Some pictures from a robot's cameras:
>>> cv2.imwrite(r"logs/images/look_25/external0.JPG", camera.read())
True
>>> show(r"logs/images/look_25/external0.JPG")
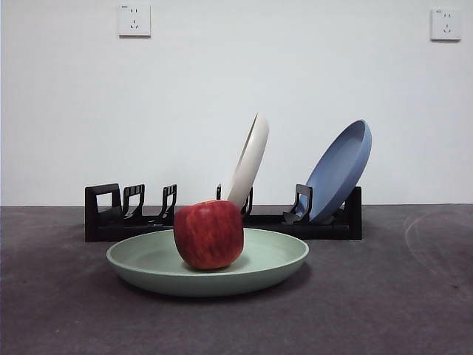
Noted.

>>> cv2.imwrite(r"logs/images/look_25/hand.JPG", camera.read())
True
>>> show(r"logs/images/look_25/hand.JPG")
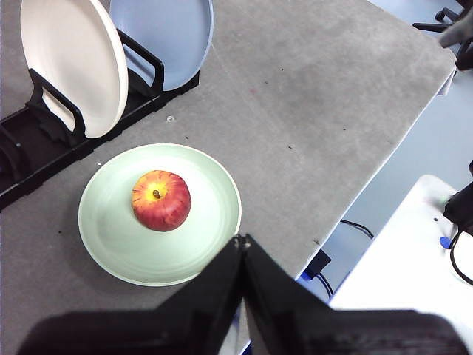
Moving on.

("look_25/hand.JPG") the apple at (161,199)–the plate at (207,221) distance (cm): 8.1
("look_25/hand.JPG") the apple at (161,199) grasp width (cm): 6.7
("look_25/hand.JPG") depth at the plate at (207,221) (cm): 44.3
